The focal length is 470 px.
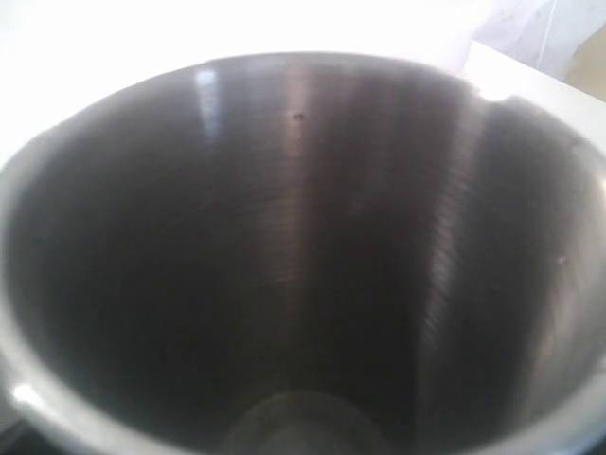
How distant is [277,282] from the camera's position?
148 mm

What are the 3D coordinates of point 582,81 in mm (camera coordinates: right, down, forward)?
(274, -122, 460)

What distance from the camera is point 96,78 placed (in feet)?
1.49

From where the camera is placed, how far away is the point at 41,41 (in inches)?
18.68

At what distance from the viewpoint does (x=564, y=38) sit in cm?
47.5

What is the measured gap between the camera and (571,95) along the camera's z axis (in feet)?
1.36

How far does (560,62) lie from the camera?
482 millimetres

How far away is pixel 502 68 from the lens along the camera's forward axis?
469mm

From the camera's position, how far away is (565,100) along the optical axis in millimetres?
409

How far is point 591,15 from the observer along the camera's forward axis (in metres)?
0.45
